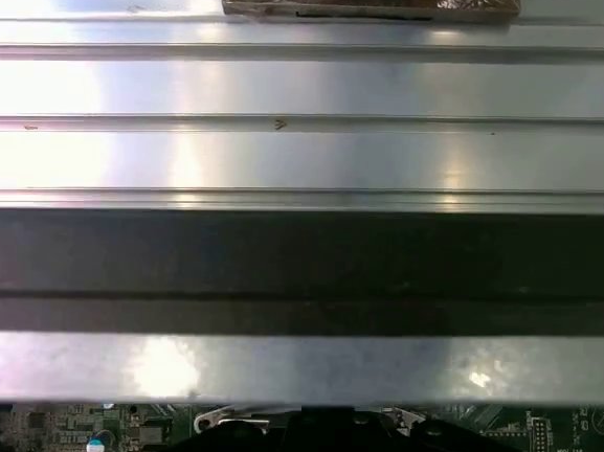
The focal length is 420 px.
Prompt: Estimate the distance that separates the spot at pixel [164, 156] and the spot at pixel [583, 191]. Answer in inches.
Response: 9.0

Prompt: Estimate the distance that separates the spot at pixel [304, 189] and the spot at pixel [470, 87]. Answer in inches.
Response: 4.2

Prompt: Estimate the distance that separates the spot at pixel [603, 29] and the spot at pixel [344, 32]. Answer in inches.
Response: 5.7

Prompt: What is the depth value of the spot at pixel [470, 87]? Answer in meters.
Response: 0.227

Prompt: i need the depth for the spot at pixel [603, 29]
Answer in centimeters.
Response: 23.1

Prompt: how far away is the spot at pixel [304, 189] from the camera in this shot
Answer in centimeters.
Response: 22.4

